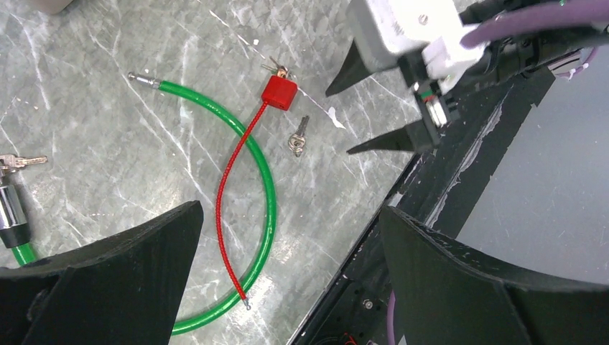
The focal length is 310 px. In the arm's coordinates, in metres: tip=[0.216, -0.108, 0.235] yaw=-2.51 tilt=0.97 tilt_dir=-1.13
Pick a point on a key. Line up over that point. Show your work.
Key: pixel (296, 140)
Spot straight below the gripper: (247, 198)
Offset right in the image: about 0.058 m
Offset up in the image: about 0.071 m
Image right, in the arm's axes = (cos(yaw), sin(yaw)) = (cos(-2.51), sin(-2.51)) = (-0.807, -0.590)
Image up, in the arm's axes = (-sin(yaw), cos(yaw)) = (0.590, -0.807)
Move = offset right * image right + offset up * image up = 0.058 * (-0.807, -0.590) + 0.071 * (0.590, -0.807) = (-0.005, -0.092) m
Target = tip + move = (0.216, -0.108) + (-0.005, -0.092) = (0.211, -0.200) m
Length of the move = sqrt((-0.005)^2 + (-0.092)^2) = 0.092 m
Lined up before moving (within 0.02 m)? 0.092 >= 0.02, so no
